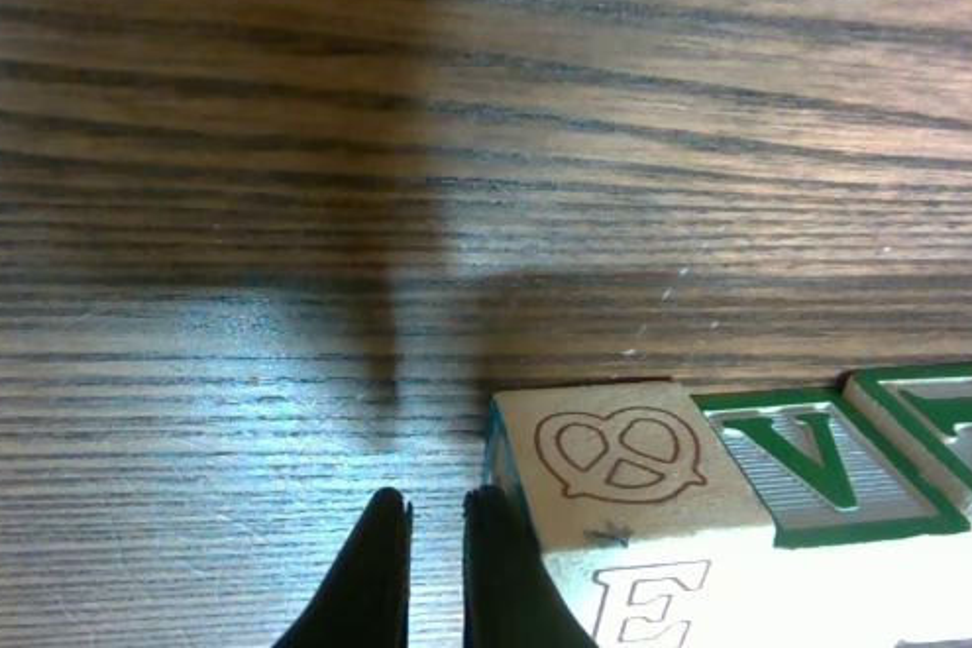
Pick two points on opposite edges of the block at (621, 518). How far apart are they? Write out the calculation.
Real size ~ 3.1 cm
Edges: (530, 524), (765, 509)
Size in pixels = sqrt((765 - 530)**2 + (524 - 509)**2) = 235 px
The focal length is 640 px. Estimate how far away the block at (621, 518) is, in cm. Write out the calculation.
Depth = focal length * real size / size in pixels = 640 * 3.1 / 235 = 8.4 cm
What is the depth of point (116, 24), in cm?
6.7
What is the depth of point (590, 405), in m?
0.098
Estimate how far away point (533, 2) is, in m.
0.070
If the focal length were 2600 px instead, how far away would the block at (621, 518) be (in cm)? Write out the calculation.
Depth = focal length * real size / size in pixels = 2600 * 3.1 / 235 = 34.3 cm
